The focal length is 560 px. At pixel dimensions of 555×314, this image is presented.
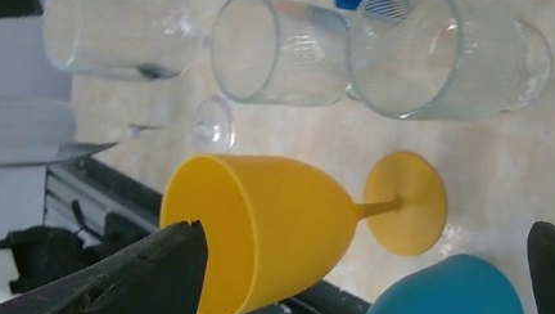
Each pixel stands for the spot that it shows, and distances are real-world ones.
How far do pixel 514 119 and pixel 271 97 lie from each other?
15.0 centimetres

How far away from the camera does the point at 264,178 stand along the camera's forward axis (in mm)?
275

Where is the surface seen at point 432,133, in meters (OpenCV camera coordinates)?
(0.107, -0.016, 0.373)

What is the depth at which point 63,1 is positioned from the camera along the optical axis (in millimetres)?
371

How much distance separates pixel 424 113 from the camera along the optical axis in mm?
250

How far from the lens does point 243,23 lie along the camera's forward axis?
1.140 ft

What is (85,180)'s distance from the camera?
802mm

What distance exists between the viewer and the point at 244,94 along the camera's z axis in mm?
347

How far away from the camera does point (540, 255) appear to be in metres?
0.129

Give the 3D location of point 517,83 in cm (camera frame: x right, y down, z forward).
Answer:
(12.5, -3.9, 27.5)

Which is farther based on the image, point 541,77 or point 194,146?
point 194,146

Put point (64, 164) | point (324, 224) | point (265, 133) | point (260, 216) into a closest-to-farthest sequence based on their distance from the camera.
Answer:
point (260, 216) < point (324, 224) < point (265, 133) < point (64, 164)

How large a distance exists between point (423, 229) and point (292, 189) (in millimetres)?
142

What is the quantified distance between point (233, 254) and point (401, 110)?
0.121m

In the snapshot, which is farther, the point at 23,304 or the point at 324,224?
the point at 324,224

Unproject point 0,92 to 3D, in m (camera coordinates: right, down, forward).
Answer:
(-0.373, -0.089, 0.835)

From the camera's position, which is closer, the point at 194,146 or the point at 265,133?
the point at 265,133

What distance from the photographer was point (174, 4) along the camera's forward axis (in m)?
0.407

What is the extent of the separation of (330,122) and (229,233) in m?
0.169

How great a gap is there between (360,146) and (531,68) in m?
0.151

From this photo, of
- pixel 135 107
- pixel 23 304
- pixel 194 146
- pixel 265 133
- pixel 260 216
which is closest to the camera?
pixel 23 304

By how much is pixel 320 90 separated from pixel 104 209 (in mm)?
478

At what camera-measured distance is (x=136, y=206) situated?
2.297ft
